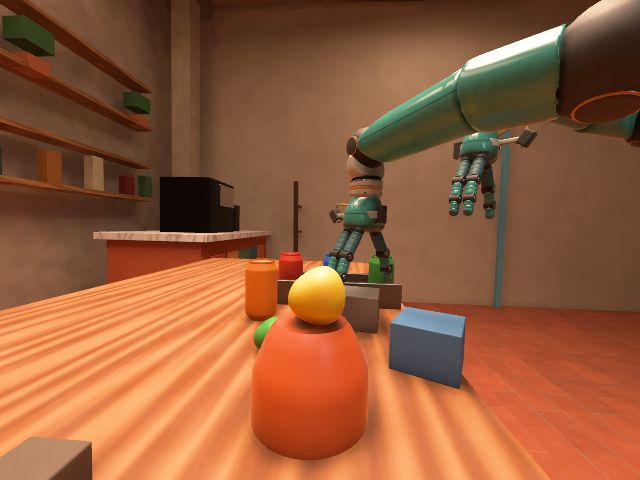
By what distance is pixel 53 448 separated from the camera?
171 mm

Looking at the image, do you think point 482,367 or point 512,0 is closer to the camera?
point 482,367

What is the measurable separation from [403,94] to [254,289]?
3.722 m

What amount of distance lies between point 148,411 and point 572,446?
5.947 feet

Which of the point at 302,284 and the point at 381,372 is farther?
the point at 381,372

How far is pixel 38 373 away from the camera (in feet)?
1.005

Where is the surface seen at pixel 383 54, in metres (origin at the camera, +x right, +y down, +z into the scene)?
(0.812, -2.372, 3.409)

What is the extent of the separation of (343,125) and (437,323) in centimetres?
354.1

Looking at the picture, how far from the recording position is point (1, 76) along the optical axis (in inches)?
69.37

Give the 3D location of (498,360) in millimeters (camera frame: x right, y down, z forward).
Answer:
(1347, 909, 2011)

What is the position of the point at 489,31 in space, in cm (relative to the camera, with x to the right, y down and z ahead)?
(210.7, -259.2, 331.4)

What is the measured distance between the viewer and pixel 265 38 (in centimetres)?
349.6

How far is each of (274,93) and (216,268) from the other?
3.210 meters

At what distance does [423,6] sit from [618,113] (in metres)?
4.352

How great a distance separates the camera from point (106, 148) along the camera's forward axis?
2571 mm

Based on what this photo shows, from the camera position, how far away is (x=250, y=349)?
0.378 m

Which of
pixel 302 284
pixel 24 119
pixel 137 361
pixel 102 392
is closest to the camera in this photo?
pixel 302 284

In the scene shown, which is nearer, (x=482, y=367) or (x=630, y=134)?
(x=630, y=134)

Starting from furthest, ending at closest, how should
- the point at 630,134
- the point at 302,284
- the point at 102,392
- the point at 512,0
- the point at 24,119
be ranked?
the point at 512,0 > the point at 24,119 > the point at 630,134 > the point at 102,392 > the point at 302,284

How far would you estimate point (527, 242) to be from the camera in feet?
11.179

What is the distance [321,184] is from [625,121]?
3172mm

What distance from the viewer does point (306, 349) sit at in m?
0.212

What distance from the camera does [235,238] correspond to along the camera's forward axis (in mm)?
2320
